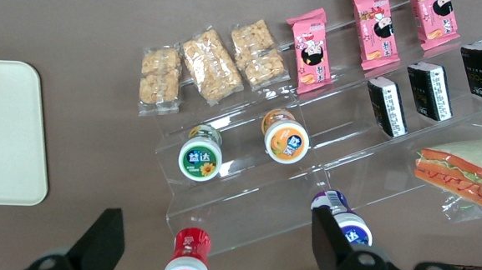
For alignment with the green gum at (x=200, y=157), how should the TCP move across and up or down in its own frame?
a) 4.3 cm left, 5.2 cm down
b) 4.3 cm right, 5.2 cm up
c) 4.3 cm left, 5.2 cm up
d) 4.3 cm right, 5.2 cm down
a
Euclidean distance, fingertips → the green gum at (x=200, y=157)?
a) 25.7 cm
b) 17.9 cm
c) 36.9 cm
a
